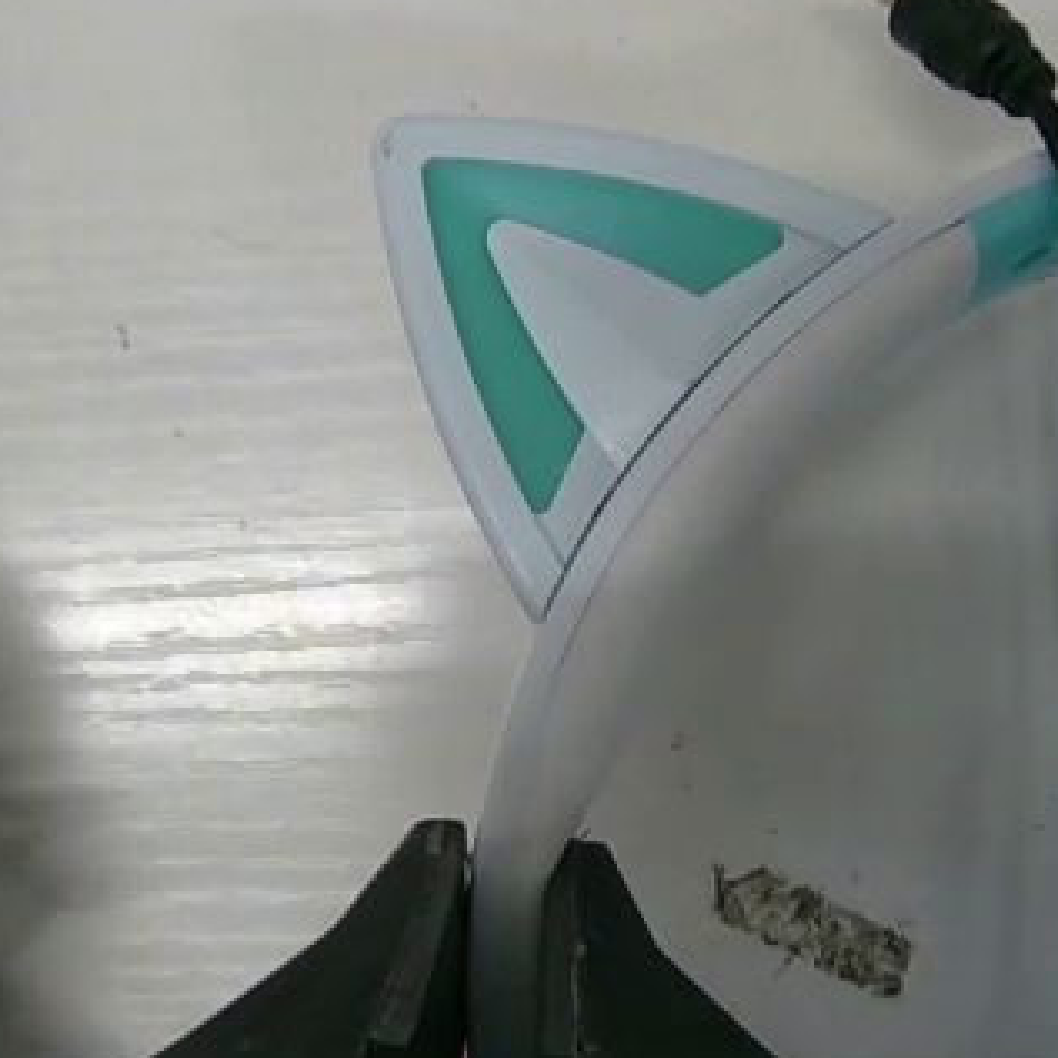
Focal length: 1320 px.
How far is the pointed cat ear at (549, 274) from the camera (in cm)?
13.9
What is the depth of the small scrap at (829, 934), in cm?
18.9
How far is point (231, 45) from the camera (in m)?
0.168
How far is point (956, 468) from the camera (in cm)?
17.6
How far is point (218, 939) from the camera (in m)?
0.186
